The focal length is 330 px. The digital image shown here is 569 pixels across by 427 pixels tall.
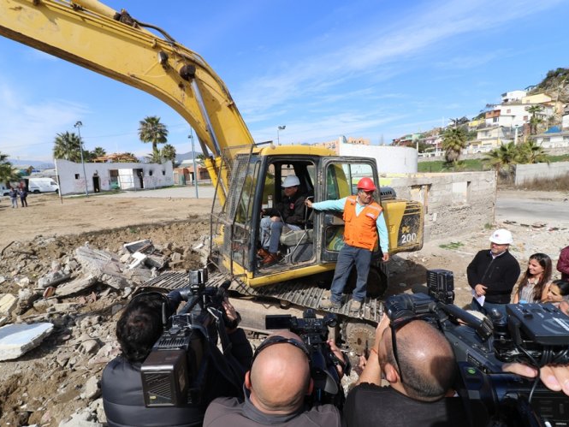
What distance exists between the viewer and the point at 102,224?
1341 cm

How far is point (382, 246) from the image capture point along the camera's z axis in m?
4.33

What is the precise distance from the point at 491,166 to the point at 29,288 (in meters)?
30.6

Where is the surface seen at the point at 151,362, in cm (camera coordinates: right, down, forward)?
(-53, 59, 131)

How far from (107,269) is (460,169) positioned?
3400 centimetres

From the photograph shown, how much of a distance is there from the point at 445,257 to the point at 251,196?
681 centimetres

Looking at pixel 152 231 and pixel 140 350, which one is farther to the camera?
pixel 152 231

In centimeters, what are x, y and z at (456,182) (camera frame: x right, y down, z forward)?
(556, -100, 1065)

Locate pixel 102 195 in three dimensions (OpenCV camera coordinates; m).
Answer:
(-16.76, -1.65, 30.43)

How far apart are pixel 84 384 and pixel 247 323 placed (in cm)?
191

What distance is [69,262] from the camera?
7058 mm

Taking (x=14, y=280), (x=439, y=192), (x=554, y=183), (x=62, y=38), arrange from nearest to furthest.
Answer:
(x=62, y=38) < (x=14, y=280) < (x=439, y=192) < (x=554, y=183)

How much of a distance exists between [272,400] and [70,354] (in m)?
3.98

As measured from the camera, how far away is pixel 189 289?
230 cm

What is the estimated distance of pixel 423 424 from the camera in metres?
1.36

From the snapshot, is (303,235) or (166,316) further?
(303,235)

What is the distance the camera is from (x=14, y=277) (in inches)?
281

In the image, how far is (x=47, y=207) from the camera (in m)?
20.8

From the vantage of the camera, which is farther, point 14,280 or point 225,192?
point 14,280

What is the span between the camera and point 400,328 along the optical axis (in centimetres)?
151

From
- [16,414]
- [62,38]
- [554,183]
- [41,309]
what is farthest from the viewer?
[554,183]

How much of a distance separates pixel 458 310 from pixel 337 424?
3.45ft

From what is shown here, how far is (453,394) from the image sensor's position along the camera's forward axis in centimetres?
144
